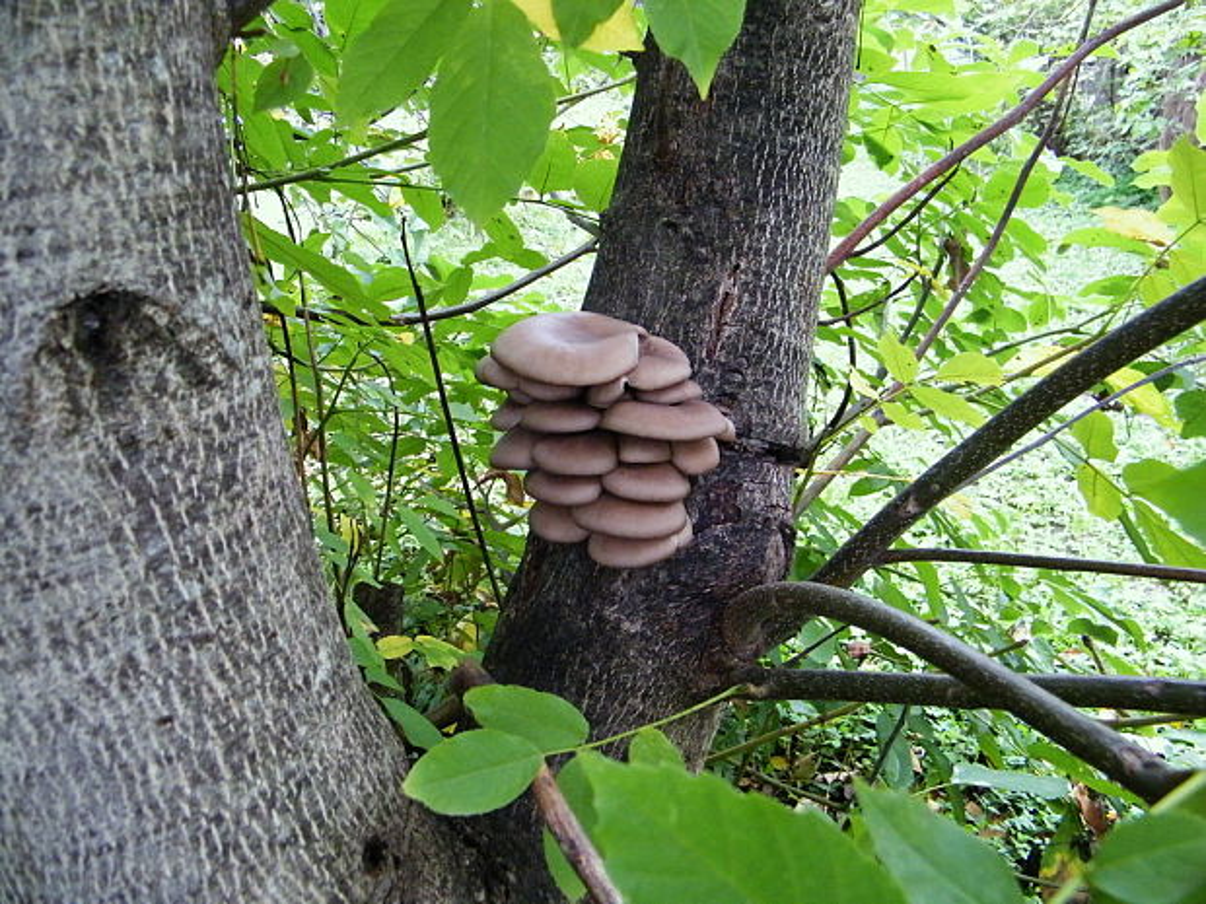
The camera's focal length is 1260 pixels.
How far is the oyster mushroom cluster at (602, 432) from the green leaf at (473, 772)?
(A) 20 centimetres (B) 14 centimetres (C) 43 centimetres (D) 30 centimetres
D
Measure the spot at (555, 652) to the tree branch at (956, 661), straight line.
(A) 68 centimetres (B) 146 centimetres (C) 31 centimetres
C
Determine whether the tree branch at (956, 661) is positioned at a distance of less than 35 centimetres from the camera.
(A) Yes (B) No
B
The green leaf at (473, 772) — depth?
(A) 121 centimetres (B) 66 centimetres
B
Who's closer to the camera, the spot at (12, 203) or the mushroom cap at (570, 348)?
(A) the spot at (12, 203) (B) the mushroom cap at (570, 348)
A
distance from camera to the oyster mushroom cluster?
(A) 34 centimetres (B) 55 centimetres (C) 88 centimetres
C
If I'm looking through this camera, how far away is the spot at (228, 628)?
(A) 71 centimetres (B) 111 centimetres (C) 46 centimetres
A
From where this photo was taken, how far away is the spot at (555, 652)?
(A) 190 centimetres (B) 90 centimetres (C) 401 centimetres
B
